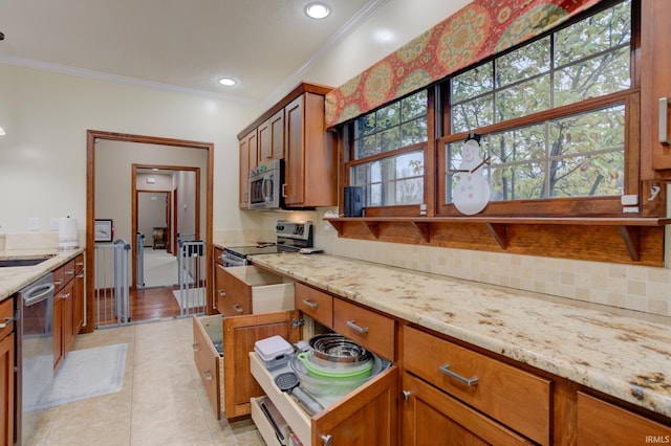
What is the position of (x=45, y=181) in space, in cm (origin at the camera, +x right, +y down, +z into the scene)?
(-277, -40, 322)

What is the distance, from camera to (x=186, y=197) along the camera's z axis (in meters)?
7.46

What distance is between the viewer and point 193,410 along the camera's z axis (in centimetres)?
201

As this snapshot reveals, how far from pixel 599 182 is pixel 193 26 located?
2.77 meters

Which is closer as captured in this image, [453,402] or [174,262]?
[453,402]

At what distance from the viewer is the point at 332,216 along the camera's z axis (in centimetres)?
252

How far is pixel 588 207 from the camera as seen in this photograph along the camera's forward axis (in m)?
1.22

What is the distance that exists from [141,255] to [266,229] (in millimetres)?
2536

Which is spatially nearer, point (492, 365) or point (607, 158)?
point (492, 365)

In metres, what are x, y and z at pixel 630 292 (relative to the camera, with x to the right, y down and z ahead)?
(0.95, 0.22, 1.08)

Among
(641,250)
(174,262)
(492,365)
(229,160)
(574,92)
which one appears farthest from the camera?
(174,262)

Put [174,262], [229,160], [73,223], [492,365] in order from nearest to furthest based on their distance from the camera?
1. [492,365]
2. [73,223]
3. [229,160]
4. [174,262]

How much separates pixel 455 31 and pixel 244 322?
1722 mm

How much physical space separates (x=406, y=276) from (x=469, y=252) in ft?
1.05

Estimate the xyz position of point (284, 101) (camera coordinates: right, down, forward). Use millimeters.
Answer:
(-428, -1029, 2840)

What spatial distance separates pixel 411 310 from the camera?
109cm

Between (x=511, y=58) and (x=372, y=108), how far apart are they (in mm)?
797

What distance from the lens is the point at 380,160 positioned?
7.57 feet

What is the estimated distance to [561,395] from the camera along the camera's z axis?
72 centimetres

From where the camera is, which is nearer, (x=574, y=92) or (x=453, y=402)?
(x=453, y=402)

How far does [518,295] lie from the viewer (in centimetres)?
128

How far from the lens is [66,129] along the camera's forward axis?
3.29m

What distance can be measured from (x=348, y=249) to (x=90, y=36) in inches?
105
